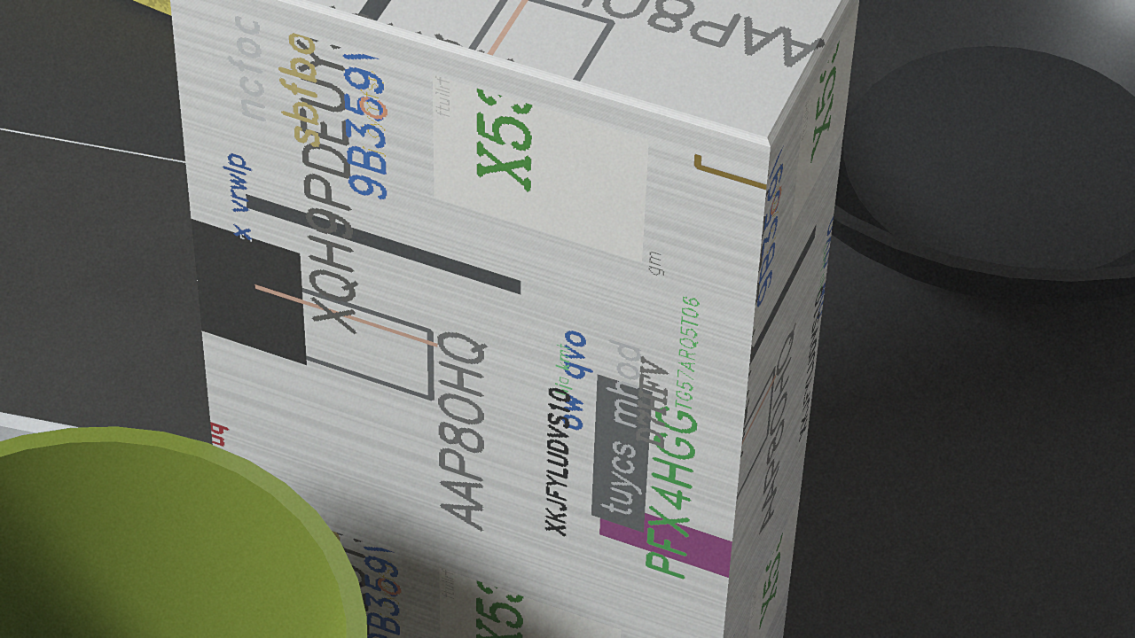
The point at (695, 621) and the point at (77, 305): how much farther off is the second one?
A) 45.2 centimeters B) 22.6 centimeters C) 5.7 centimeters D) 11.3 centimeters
D) 11.3 centimeters
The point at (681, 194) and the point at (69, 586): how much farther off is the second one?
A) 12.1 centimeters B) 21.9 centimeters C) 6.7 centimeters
C) 6.7 centimeters
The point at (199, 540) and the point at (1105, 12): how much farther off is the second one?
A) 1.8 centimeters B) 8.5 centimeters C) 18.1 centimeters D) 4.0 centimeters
C) 18.1 centimeters
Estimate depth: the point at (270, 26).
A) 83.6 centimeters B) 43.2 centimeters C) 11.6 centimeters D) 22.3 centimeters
B) 43.2 centimeters
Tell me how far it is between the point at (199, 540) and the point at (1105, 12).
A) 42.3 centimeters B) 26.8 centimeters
B) 26.8 centimeters
